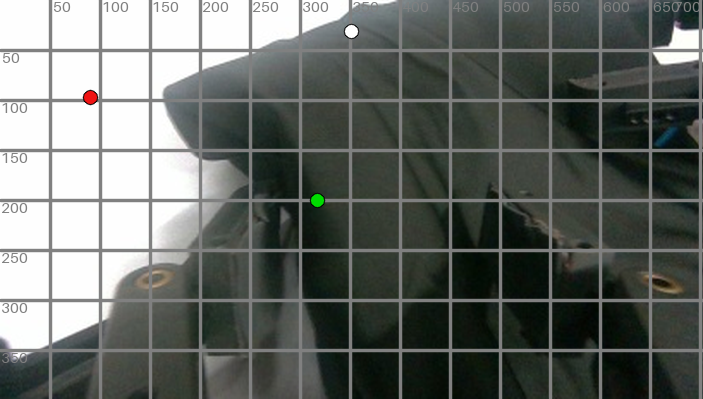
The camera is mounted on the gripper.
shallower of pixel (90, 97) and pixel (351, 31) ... Pixel (90, 97)
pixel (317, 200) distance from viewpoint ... 10.4 cm
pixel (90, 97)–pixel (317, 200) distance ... 7.7 cm
